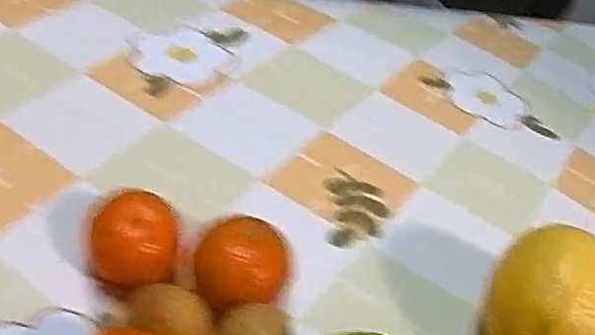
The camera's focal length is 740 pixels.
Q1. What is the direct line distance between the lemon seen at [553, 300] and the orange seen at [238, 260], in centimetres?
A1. 11.5 centimetres

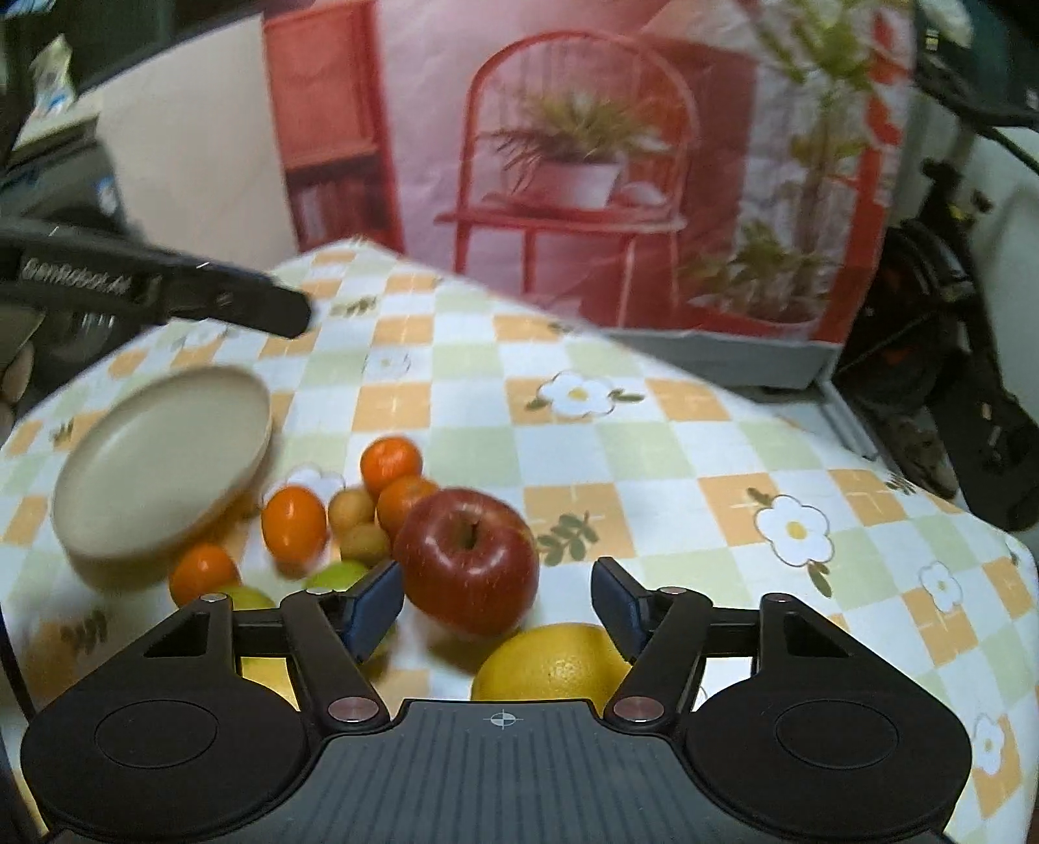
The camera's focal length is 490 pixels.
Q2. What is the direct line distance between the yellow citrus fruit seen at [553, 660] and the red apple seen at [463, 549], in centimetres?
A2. 6.0 centimetres

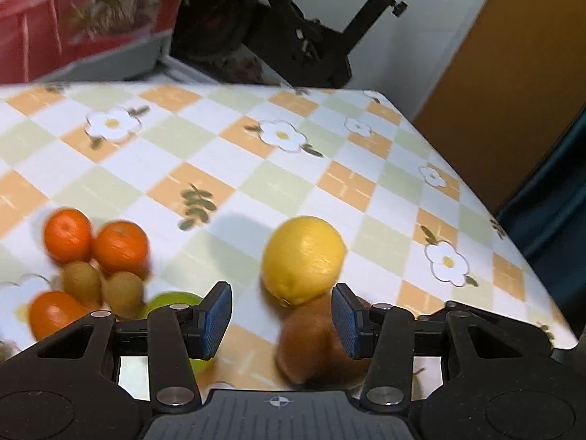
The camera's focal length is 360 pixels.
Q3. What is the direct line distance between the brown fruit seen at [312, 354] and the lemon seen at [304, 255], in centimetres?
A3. 6.5 centimetres

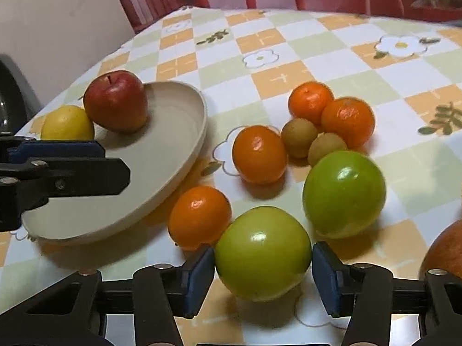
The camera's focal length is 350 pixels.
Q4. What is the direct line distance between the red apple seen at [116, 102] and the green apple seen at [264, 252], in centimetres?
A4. 22.6 centimetres

